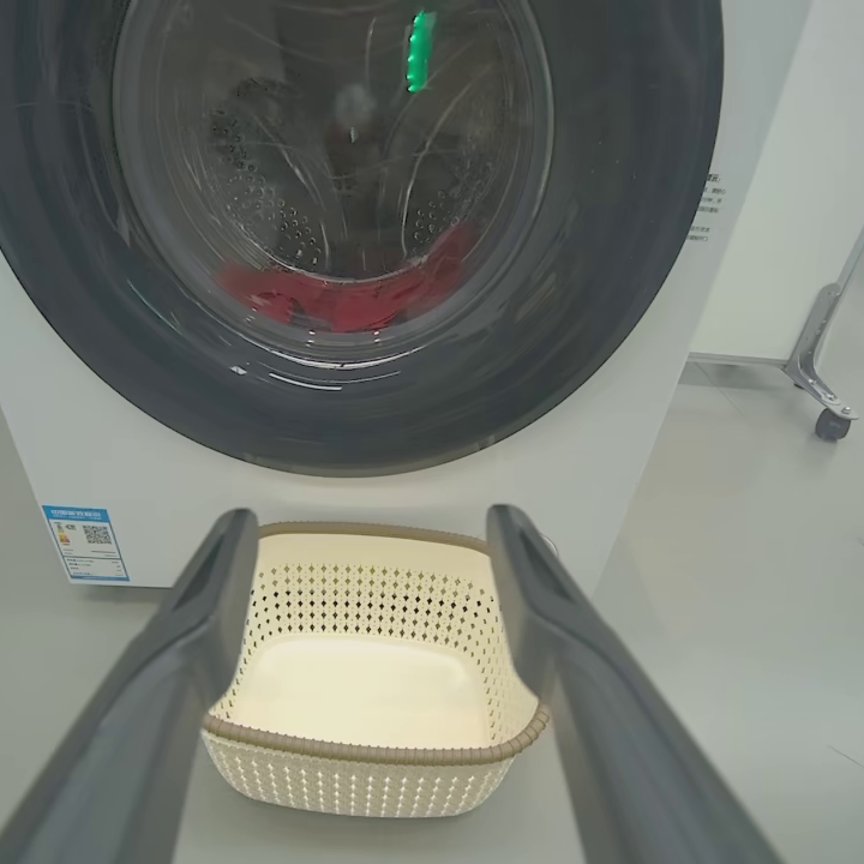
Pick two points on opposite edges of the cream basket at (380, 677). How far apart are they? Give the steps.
True size: about 24.1 cm
Edges: (365, 815), (398, 529)
Apparent size = sqrt((398 - 365)^2 + (815 - 529)^2) = 288 px
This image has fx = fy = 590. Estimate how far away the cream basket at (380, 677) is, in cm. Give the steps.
Distance from the camera = focal length * true size / apparent size = 590 * 24.1 / 288 = 49.4 cm
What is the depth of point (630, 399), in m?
0.49
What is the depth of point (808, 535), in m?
0.80
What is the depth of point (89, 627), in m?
0.60
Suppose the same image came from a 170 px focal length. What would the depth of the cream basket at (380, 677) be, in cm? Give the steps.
Distance from the camera = focal length * true size / apparent size = 170 * 24.1 / 288 = 14.2 cm
